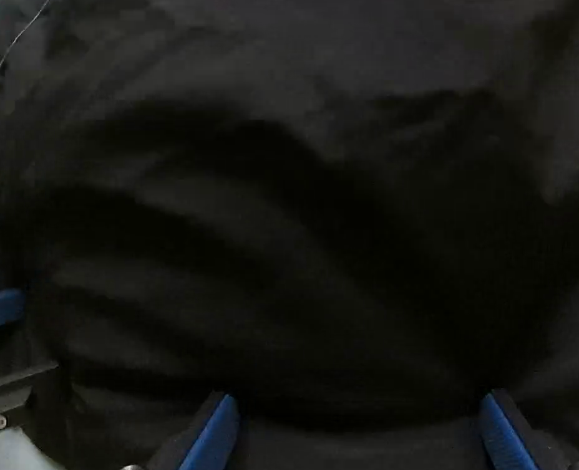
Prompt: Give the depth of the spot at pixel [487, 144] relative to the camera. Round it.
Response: 4 in.

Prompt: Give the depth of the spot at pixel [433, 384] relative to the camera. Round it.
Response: 4 in.

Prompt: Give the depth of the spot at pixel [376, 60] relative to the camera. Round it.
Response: 4 in.

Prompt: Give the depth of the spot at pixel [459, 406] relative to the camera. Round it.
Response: 4 in.

